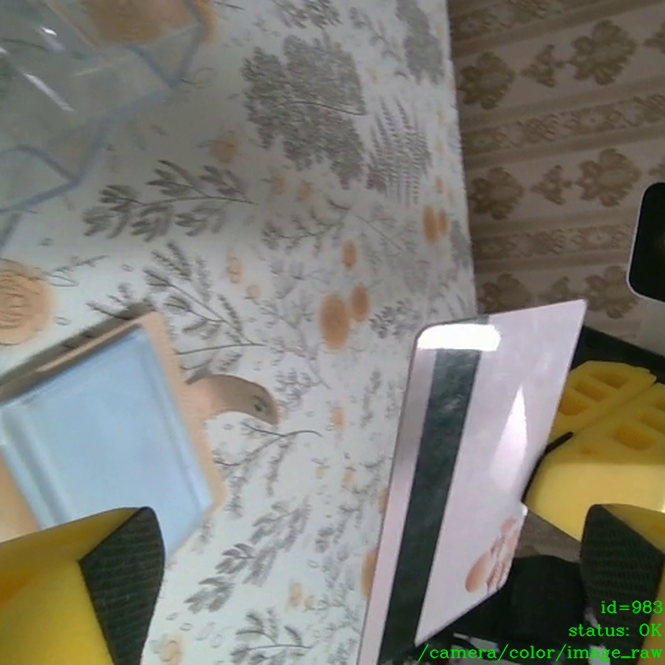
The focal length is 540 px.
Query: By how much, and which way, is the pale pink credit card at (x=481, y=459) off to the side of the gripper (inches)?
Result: Right 0.9 inches.
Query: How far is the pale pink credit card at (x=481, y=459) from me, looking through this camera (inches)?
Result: 4.5 inches.
